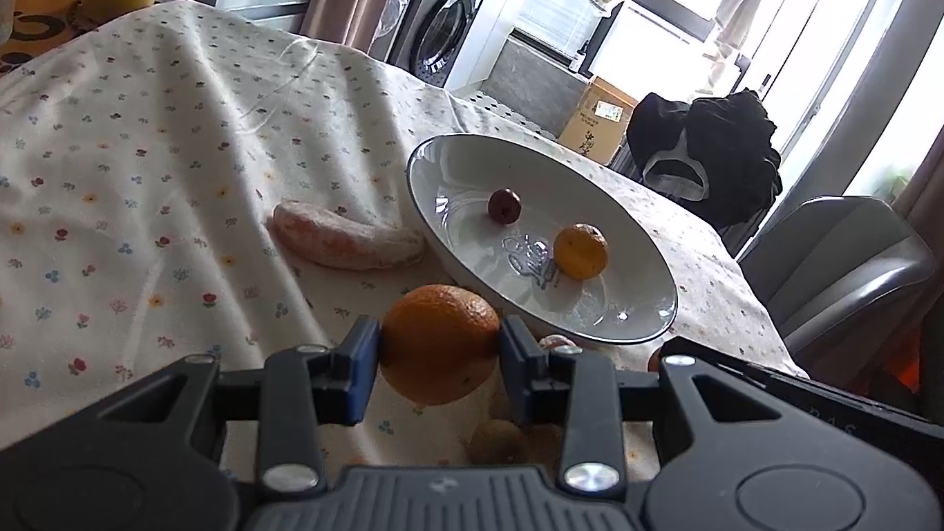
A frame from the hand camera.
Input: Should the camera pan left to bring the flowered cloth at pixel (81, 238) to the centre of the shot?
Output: yes
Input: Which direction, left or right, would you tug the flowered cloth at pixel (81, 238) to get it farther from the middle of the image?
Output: left
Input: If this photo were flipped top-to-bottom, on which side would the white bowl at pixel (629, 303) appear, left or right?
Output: right
